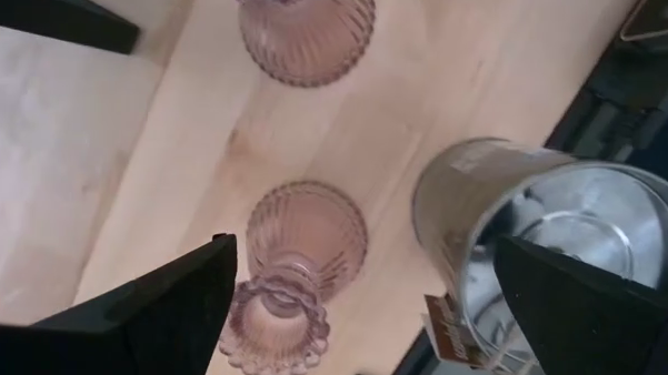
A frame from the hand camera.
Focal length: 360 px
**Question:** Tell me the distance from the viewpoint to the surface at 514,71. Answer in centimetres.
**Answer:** about 18.5 cm

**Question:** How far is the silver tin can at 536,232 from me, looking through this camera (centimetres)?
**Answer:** about 11.7 cm

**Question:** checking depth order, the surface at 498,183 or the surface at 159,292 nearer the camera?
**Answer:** the surface at 159,292

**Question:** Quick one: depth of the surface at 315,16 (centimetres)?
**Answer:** about 18.3 cm

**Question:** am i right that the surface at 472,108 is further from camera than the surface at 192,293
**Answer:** yes

